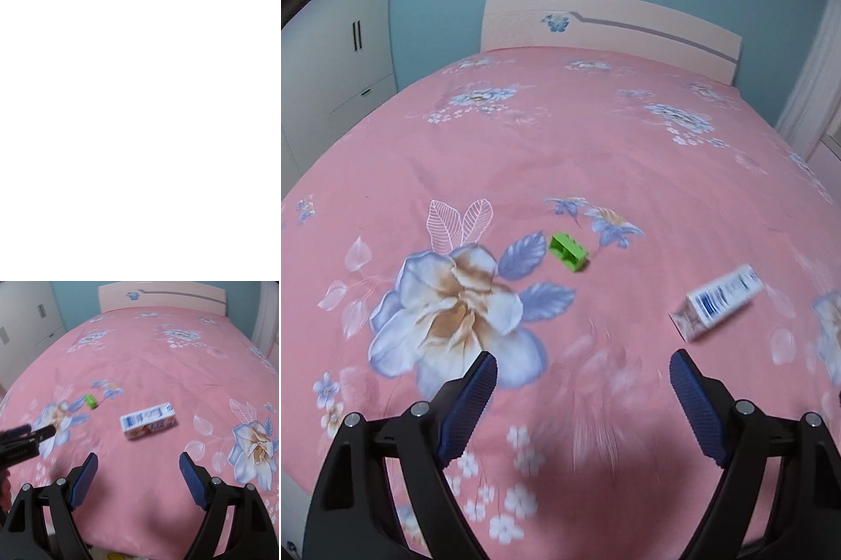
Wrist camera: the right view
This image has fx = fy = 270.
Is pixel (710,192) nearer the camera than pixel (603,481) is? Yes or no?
no
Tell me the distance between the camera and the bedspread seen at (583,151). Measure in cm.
44.5 cm
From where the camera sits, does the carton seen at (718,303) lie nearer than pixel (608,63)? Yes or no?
yes
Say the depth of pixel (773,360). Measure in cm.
23.8 cm
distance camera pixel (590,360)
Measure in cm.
24.0 cm
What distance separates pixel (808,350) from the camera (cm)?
23.8 cm
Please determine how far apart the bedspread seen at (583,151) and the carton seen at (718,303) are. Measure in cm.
35.7 cm
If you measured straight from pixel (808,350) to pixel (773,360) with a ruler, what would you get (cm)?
8.5 cm
